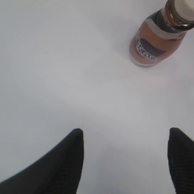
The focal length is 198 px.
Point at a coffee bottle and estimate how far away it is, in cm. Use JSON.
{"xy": [163, 38], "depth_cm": 22.2}
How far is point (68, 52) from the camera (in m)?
0.302
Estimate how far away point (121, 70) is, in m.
0.314
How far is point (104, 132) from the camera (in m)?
0.299
